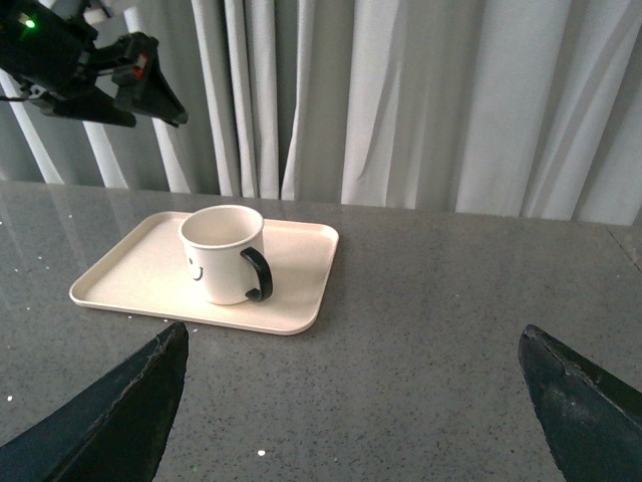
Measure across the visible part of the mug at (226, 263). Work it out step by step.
Physical span: about 11.9 cm
Endpoints: (218, 206), (232, 304)
Apparent span = sqrt((232 - 218)^2 + (304 - 206)^2) = 99 px
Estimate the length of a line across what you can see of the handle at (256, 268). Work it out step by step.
Physical span: about 5.8 cm
Endpoints: (253, 248), (261, 300)
Apparent span = sqrt((261 - 253)^2 + (300 - 248)^2) = 53 px
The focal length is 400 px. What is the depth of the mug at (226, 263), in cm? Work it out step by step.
Depth = focal length * physical span / apparent span = 400 * 11.9 / 99 = 48.1 cm
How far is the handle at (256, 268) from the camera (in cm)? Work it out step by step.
Depth = focal length * physical span / apparent span = 400 * 5.8 / 53 = 43.8 cm
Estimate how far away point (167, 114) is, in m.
0.370
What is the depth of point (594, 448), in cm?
7.6
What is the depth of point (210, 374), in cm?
38.6
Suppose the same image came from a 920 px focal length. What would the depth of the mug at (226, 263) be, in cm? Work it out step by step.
Depth = focal length * physical span / apparent span = 920 * 11.9 / 99 = 110.6 cm
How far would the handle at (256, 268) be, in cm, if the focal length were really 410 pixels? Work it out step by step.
Depth = focal length * physical span / apparent span = 410 * 5.8 / 53 = 44.9 cm
